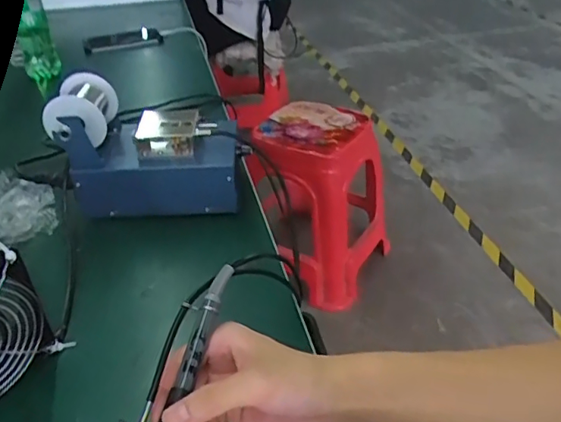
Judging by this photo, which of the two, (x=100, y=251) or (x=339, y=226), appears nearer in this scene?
(x=100, y=251)

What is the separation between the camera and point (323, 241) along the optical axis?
1.426 metres

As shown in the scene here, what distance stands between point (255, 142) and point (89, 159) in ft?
2.766

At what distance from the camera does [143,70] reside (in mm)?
1223

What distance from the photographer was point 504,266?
1.636m

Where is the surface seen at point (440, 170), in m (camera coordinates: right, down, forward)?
(0.637, -0.162, 2.151)

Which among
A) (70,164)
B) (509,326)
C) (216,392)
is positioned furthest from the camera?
(509,326)

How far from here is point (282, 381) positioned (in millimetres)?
356

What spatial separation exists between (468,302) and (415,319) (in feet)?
0.502

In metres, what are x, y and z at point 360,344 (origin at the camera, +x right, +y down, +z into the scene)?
(0.219, 0.367, 1.477)

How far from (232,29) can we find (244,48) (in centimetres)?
8.7

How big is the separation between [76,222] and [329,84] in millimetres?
2378

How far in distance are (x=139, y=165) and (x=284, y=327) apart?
0.240m

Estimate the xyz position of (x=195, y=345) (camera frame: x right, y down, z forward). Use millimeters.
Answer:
(-58, 92, 369)

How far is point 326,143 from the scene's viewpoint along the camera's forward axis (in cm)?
136.6

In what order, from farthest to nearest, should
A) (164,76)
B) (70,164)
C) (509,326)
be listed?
(509,326) > (164,76) > (70,164)

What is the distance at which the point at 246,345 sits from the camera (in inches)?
14.93

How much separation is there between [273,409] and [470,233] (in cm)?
155.9

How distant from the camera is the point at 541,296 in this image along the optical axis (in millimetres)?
1568

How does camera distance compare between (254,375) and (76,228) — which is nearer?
(254,375)

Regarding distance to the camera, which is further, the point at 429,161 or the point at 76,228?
the point at 429,161

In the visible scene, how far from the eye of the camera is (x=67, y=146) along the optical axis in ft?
1.882

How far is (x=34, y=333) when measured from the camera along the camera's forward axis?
44.0 cm
